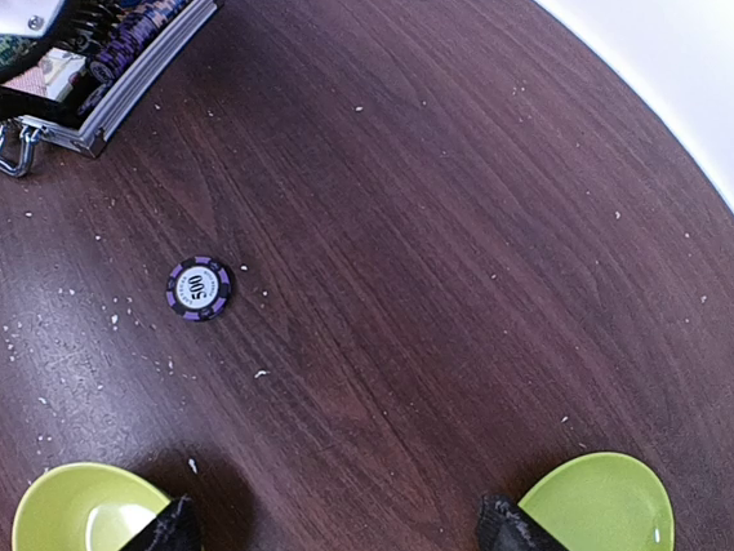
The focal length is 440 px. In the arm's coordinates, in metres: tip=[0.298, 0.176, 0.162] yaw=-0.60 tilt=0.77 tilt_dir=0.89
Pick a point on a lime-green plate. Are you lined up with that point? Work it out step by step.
Lime-green plate: at (604, 505)
Spot straight below the gripper: (320, 476)
Error right in the image: about 0.186 m
Error up in the image: about -0.040 m
Image right, in the arm's axes = (cos(yaw), sin(yaw)) = (cos(-0.60), sin(-0.60)) = (0.825, -0.565)
Image up, in the arm's axes = (-sin(yaw), cos(yaw)) = (0.565, 0.825)
Move = error right * image right + error up * image up = 0.186 * (0.825, -0.565) + (-0.040) * (0.565, 0.825) = (0.131, -0.138) m
Goal = tip + move = (0.298, 0.176) + (0.131, -0.138) = (0.429, 0.038) m
Distance to move = sqrt(0.131^2 + (-0.138)^2) = 0.190 m
Lined up (within 0.02 m)? 0.190 >= 0.02, so no
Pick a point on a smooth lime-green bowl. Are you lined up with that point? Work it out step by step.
Smooth lime-green bowl: at (79, 514)
Spot straight below the gripper: (320, 476)
Error right in the image: about -0.143 m
Error up in the image: about -0.031 m
Image right, in the arm's axes = (cos(yaw), sin(yaw)) = (cos(-0.60), sin(-0.60)) = (0.825, -0.565)
Image up, in the arm's axes = (-sin(yaw), cos(yaw)) = (0.565, 0.825)
Move = error right * image right + error up * image up = -0.143 * (0.825, -0.565) + (-0.031) * (0.565, 0.825) = (-0.135, 0.055) m
Goal = tip + move = (0.298, 0.176) + (-0.135, 0.055) = (0.163, 0.231) m
Distance to move = sqrt((-0.135)^2 + 0.055^2) = 0.146 m
Lined up (within 0.02 m)? 0.146 >= 0.02, so no
